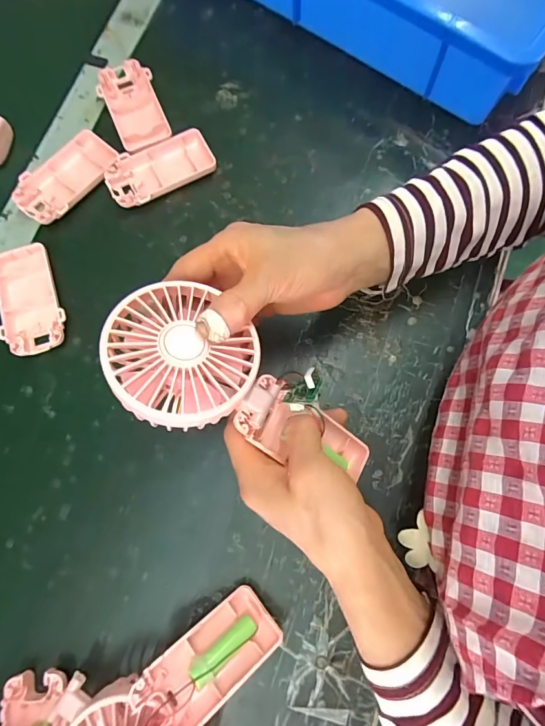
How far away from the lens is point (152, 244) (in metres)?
0.37

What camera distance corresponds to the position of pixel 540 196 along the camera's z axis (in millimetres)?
275

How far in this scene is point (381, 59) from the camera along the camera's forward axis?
1.246 feet

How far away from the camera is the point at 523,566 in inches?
6.60

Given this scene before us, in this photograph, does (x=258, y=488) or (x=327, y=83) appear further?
(x=327, y=83)

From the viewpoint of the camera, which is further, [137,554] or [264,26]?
[264,26]

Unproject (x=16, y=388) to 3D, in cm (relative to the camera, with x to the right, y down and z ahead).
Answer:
(-21.3, 2.1, 33.9)

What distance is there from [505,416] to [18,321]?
1.194 feet

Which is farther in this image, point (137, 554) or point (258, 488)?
point (137, 554)

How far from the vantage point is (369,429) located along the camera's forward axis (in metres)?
0.32

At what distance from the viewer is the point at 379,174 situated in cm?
36.8

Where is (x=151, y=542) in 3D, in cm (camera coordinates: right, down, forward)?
(-9.3, 13.8, 30.7)

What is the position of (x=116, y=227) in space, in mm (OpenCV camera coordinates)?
(-141, -123, 370)

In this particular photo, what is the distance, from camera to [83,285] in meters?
0.36

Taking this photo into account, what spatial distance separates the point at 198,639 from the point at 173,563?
5.6 centimetres

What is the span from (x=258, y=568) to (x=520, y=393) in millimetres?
220

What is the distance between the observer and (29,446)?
1.079 ft

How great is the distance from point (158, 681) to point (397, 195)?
1.152 ft

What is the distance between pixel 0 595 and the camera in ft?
1.00

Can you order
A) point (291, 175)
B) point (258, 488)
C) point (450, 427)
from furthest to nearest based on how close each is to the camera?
point (291, 175), point (450, 427), point (258, 488)

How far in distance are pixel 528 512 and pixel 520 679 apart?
2.51 inches

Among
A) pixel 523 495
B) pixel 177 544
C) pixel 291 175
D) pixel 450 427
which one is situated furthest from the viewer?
pixel 291 175

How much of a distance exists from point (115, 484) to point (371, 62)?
0.45m
